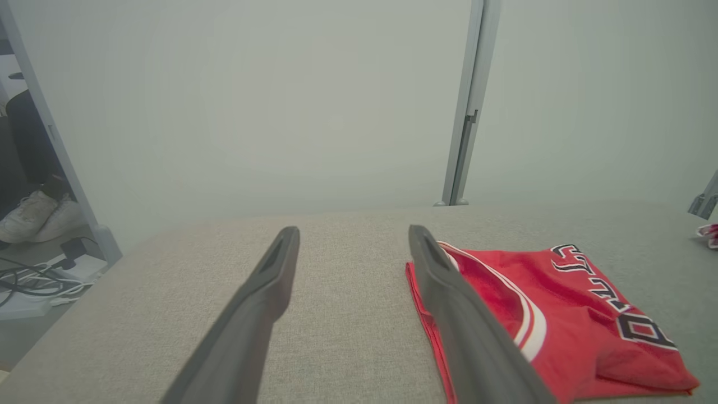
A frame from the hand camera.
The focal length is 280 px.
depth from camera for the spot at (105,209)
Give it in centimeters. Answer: 68.9 cm, roughly.
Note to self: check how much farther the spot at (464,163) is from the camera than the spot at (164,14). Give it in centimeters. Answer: The spot at (464,163) is 26.1 cm farther back.
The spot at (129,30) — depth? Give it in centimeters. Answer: Roughly 52.7 cm from the viewpoint.
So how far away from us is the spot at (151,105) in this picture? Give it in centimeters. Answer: 59.5 cm or so.
